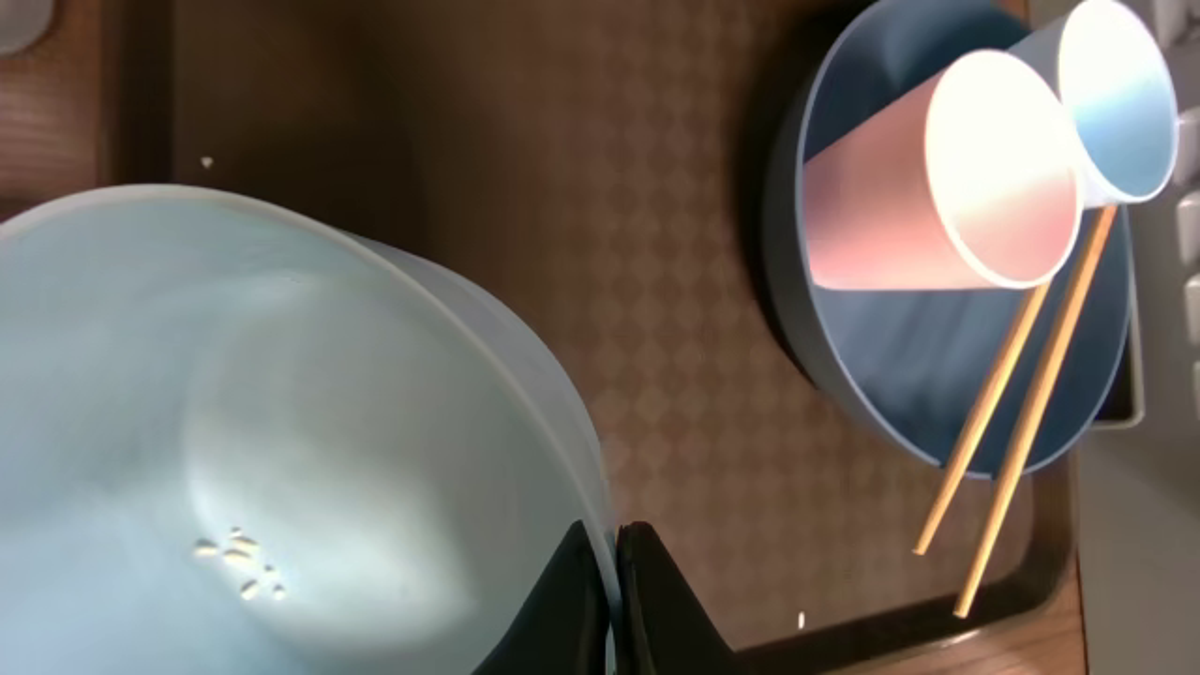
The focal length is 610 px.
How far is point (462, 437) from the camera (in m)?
0.13
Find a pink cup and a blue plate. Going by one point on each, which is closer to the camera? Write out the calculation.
Pink cup: at (977, 139), depth ≈ 21.9 cm
Blue plate: at (893, 349), depth ≈ 28.3 cm
Depths: 21.9 < 28.3
Closer: pink cup
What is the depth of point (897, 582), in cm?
27.7
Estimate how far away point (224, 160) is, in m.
0.18
